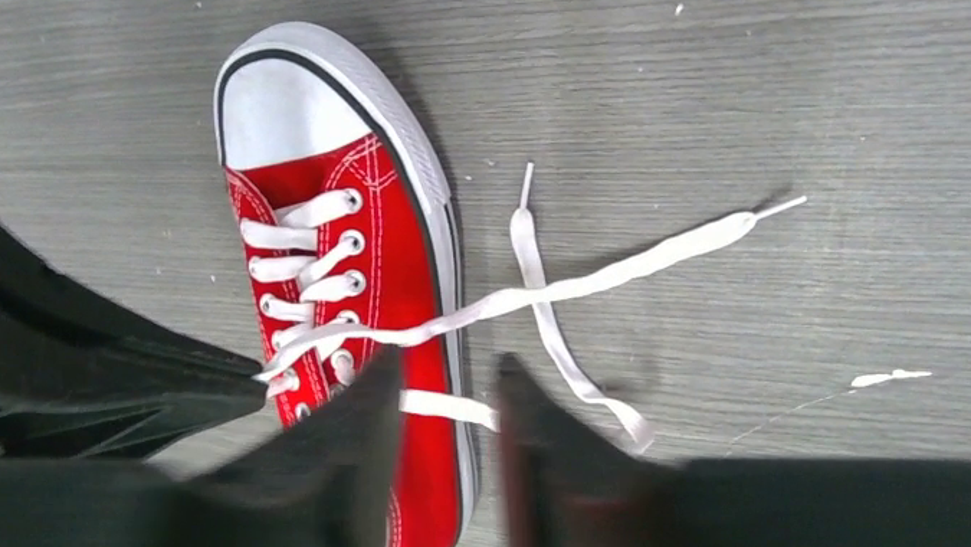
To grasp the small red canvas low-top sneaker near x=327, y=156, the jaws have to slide left.
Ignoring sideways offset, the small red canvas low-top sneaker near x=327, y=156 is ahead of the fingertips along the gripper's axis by 10.9 cm.
